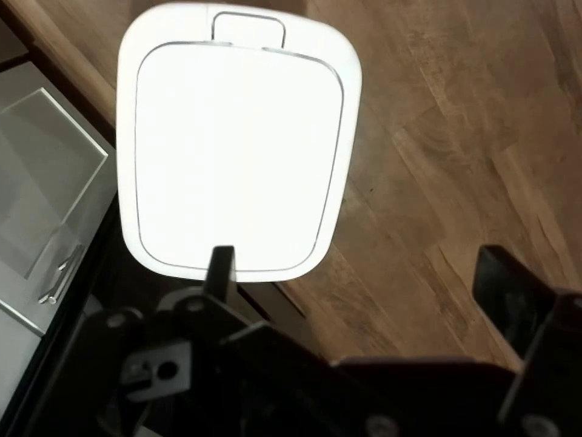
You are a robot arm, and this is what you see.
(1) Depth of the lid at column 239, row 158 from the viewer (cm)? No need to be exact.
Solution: Around 59 cm.
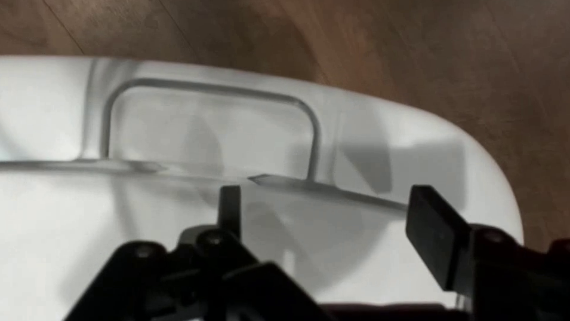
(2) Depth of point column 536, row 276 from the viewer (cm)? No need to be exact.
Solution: Around 12 cm.
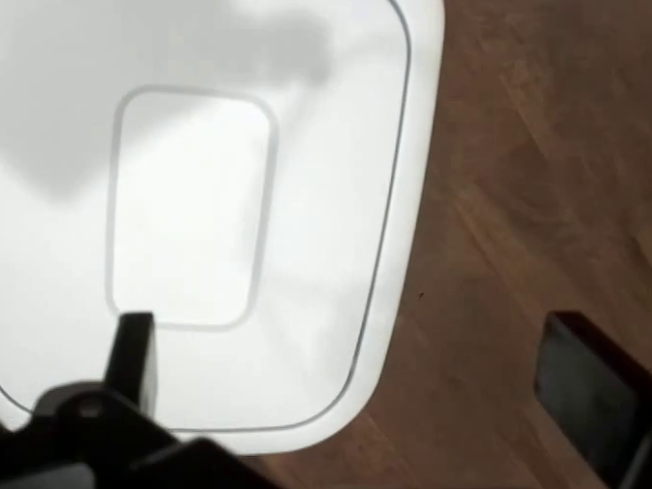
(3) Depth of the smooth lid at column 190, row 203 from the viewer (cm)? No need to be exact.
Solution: Around 46 cm.
